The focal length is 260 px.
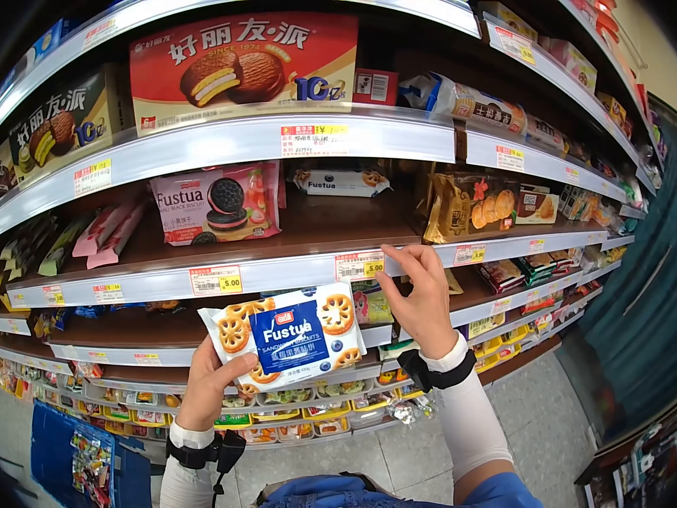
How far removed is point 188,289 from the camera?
300 mm

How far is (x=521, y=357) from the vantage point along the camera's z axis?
1399mm

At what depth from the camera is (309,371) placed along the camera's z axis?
0.274m

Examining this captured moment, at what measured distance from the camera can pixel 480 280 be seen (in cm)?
58.5

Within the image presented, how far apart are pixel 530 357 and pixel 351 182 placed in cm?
196.3

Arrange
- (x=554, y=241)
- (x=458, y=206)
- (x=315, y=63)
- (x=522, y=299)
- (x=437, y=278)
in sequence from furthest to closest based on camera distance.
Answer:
1. (x=522, y=299)
2. (x=554, y=241)
3. (x=458, y=206)
4. (x=437, y=278)
5. (x=315, y=63)

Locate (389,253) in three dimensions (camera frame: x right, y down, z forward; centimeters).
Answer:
(6.5, 0.0, 32.4)

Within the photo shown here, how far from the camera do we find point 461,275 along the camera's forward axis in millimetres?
586

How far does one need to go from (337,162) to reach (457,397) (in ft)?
1.400

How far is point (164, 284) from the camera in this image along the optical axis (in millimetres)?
289

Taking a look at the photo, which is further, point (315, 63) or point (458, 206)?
point (458, 206)

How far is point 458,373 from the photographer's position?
0.271m

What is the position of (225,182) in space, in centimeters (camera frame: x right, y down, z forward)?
(-14.6, -9.3, 30.5)

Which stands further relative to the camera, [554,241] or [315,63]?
[554,241]

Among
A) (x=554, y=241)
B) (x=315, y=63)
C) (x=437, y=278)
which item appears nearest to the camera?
(x=315, y=63)

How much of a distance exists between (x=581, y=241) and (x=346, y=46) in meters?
0.746

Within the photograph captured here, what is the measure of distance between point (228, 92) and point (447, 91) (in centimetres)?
27.6

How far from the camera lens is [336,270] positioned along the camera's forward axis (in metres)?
0.343

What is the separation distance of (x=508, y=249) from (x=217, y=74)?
0.520 m

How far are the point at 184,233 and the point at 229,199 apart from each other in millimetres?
85

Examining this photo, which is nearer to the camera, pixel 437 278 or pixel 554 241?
pixel 437 278

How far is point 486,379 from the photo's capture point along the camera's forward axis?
1.382 m

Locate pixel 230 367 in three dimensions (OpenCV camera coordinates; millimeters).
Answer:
(-110, 114, 227)
